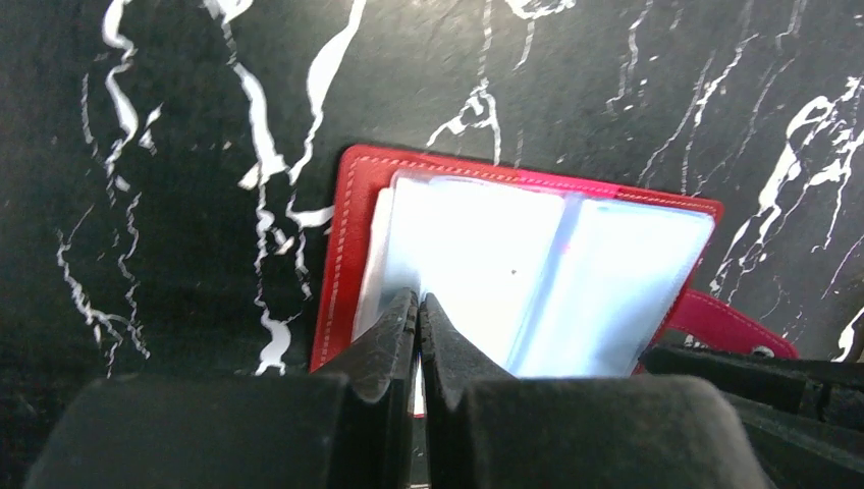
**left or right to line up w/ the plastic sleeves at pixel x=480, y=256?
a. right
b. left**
a

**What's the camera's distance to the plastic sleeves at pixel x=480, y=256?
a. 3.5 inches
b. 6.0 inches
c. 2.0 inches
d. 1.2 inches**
b

